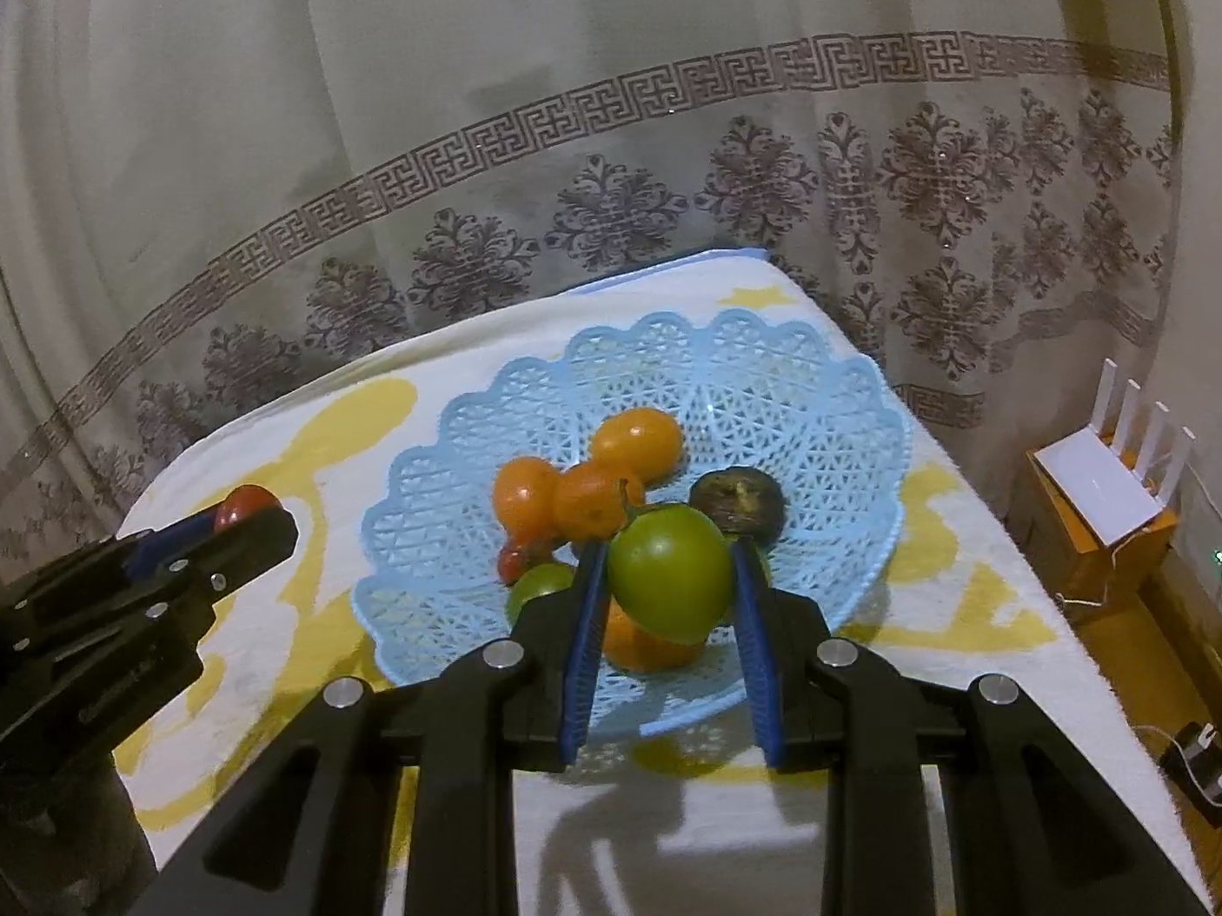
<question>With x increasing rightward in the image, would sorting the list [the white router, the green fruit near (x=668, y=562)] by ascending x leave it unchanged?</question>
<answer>No</answer>
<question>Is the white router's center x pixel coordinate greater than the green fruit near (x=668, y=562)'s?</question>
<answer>Yes</answer>
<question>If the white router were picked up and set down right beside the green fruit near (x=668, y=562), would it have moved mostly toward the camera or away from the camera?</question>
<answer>Toward the camera</answer>
